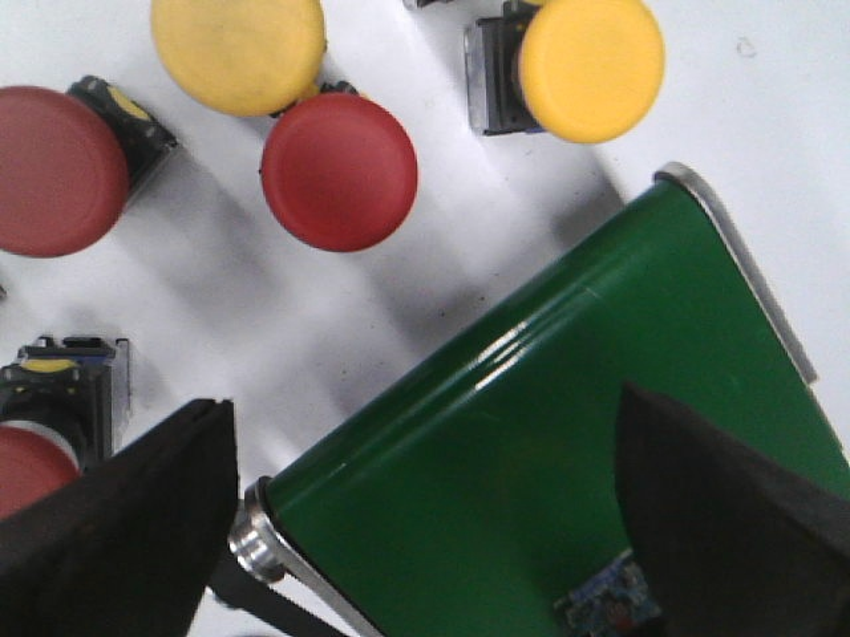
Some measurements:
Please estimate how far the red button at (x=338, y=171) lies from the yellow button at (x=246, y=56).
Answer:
3.2cm
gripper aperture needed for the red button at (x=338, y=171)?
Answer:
3.7cm
